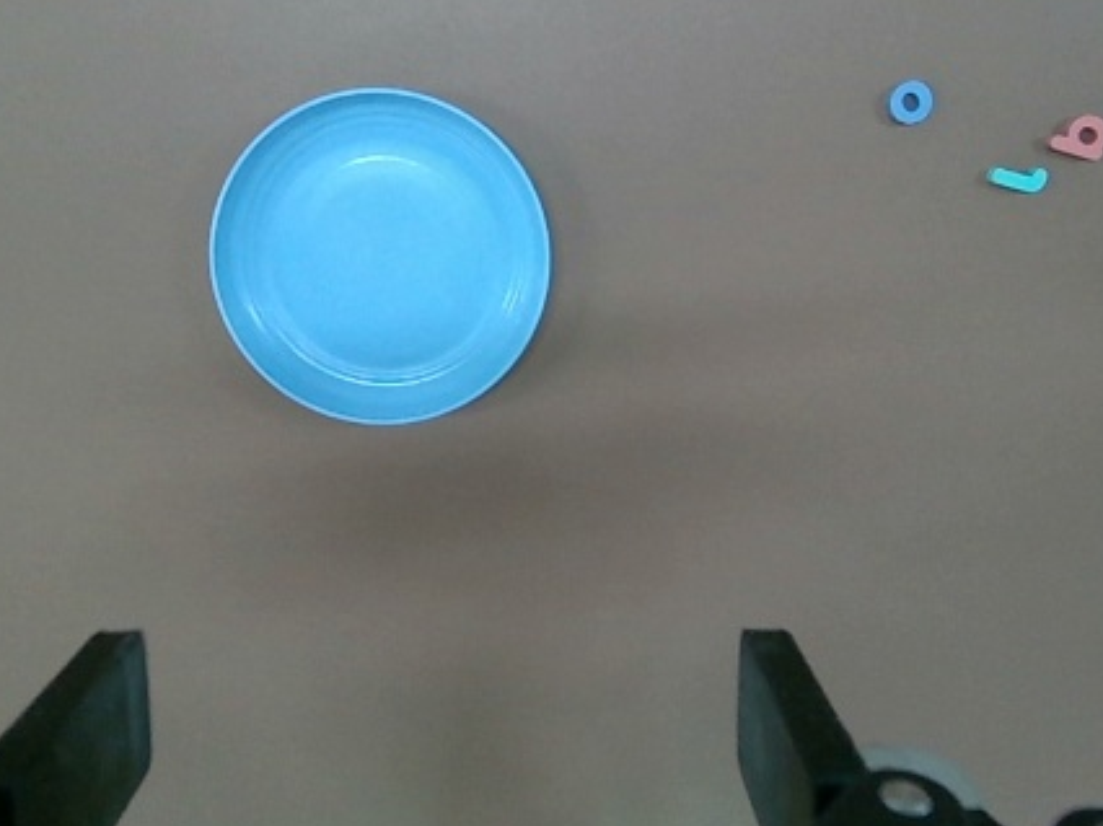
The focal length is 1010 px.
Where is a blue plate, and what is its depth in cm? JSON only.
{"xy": [379, 242], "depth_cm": 59.7}
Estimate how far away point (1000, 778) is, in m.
0.667
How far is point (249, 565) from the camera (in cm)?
63.8
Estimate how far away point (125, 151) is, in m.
0.593
